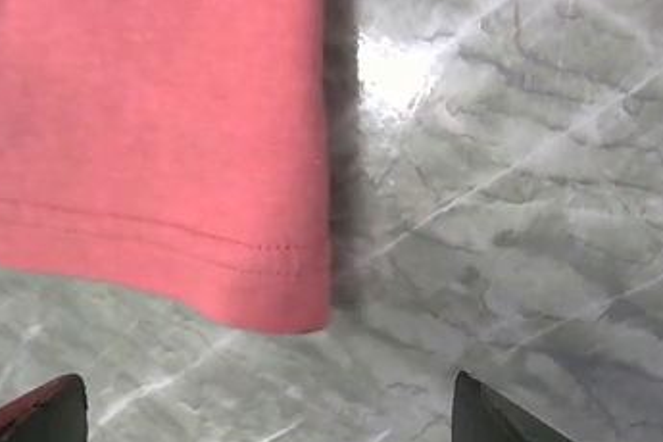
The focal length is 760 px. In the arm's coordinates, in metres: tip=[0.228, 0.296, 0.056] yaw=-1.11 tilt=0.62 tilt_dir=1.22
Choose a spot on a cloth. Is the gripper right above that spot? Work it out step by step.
Cloth: at (35, 56)
Where the gripper would land: (354, 305)
Error right in the picture ≈ -0.087 m
Error up in the picture ≈ 0.056 m
Picture right, in the arm's axes = (cos(yaw), sin(yaw)) = (cos(-1.11), sin(-1.11)) = (0.445, -0.896)
Picture up, in the arm's axes = (-sin(yaw), cos(yaw)) = (0.896, 0.445)
Move = error right × picture right + error up × picture up = -0.087 × (0.445, -0.896) + 0.056 × (0.896, 0.445) = (0.011, 0.103) m
New position = tip + move = (0.228, 0.296) + (0.011, 0.103) = (0.239, 0.399) m
Length of the move = √(0.011² + 0.103²) = 0.104 m
Lined up (within 0.02 m)? 0.104 ≥ 0.02, so no
